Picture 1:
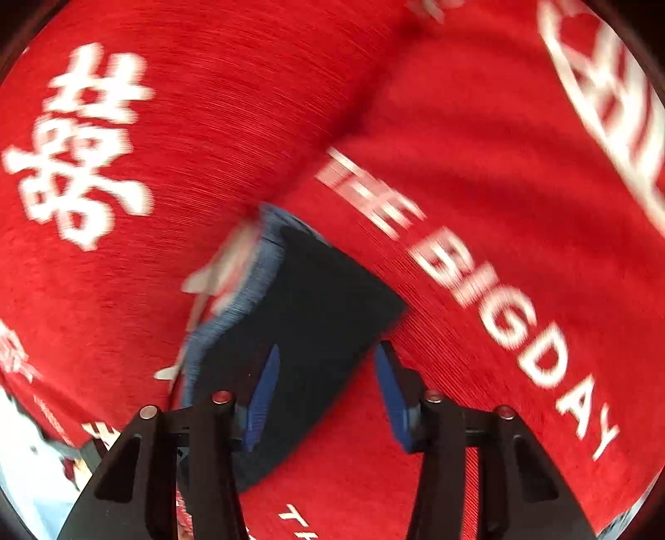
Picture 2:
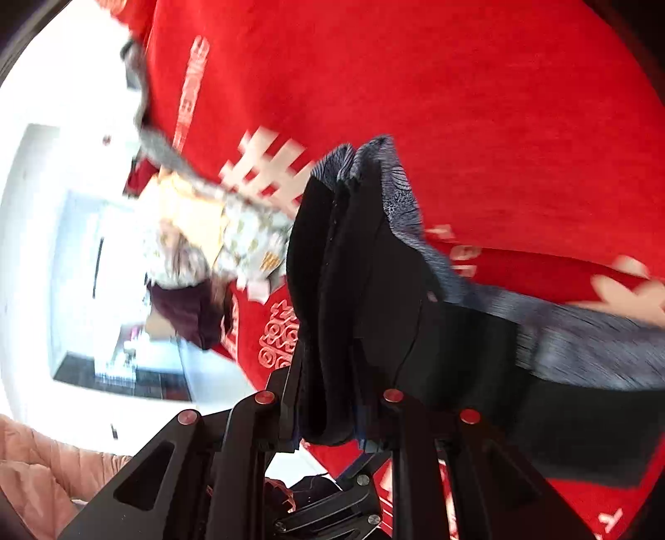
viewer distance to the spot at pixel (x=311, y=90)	0.225m.
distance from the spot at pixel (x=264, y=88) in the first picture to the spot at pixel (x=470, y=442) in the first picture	0.276m.
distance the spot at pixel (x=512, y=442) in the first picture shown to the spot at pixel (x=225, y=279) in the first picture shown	0.304m.
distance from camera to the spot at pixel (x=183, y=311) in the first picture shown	0.308m.
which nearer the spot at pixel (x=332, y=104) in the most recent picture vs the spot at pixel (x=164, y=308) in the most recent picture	The spot at pixel (x=332, y=104) in the most recent picture.
